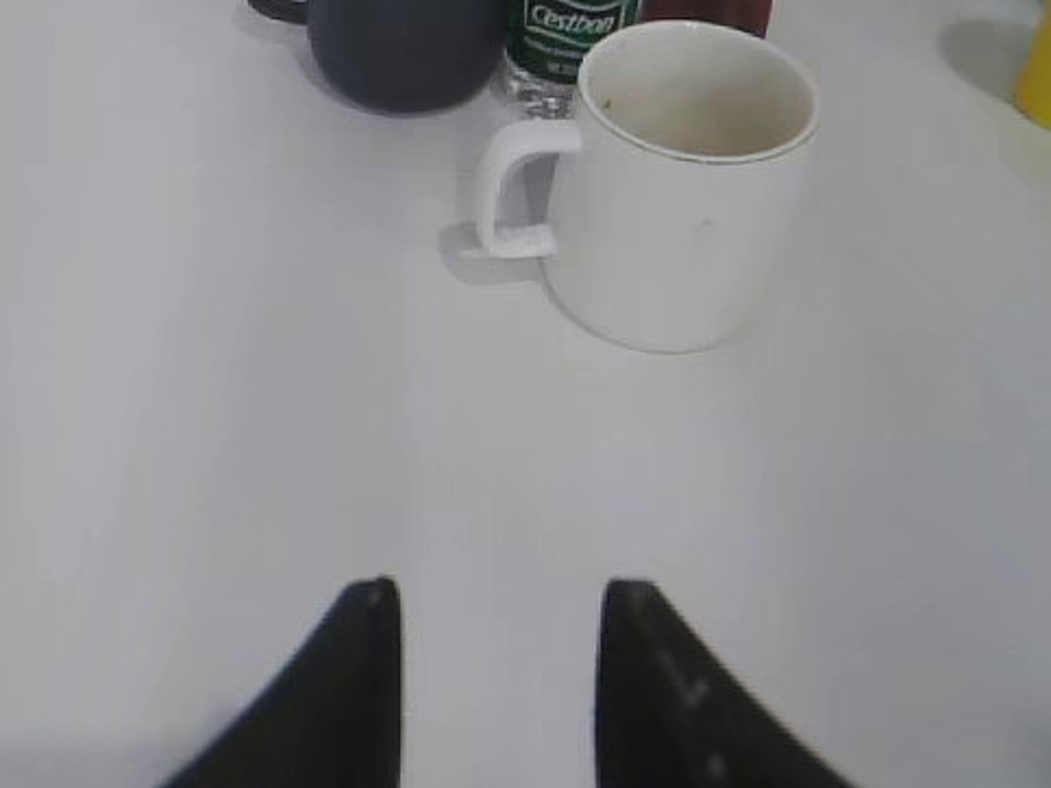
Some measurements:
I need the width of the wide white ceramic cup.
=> 9.0 cm
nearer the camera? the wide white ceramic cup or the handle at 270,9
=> the wide white ceramic cup
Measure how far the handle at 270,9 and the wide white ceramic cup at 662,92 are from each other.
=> 19.8 cm
